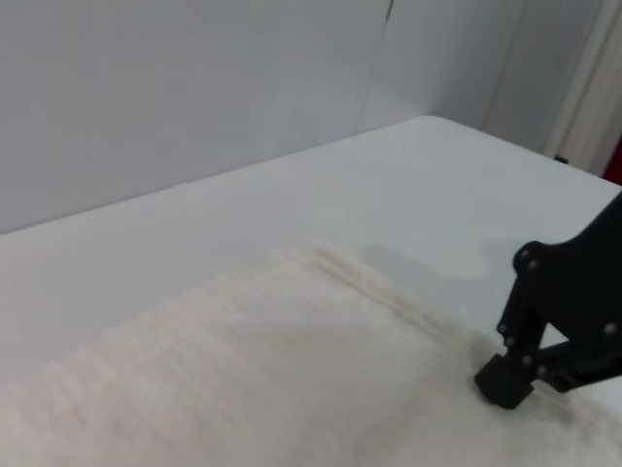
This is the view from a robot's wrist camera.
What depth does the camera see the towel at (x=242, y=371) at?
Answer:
The towel at (x=242, y=371) sits about 28.3 centimeters away.
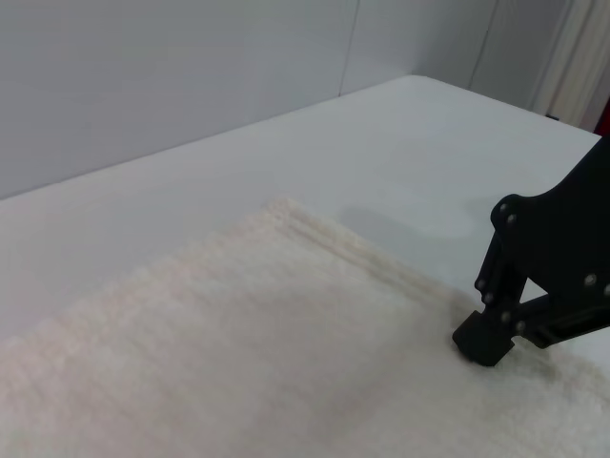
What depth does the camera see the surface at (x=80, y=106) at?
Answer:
The surface at (x=80, y=106) sits about 36.2 centimeters away.
